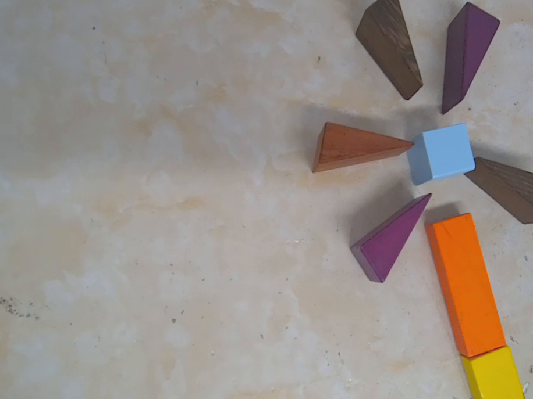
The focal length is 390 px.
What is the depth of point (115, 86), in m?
0.261
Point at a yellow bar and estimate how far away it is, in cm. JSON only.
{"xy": [491, 370], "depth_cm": 26.3}
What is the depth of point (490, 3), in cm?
28.9
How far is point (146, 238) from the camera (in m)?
0.258
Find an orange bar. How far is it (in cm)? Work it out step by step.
Location: (456, 249)
Edge pixels: (442, 292), (489, 280)
Size in the image = √((489 − 442)² + (292 − 280)²) = 49 px
True size ≈ 3.3 cm
Distance from the camera = focal length × true size ÷ size in the image = 390 × 3.3 ÷ 49 = 26.3 cm
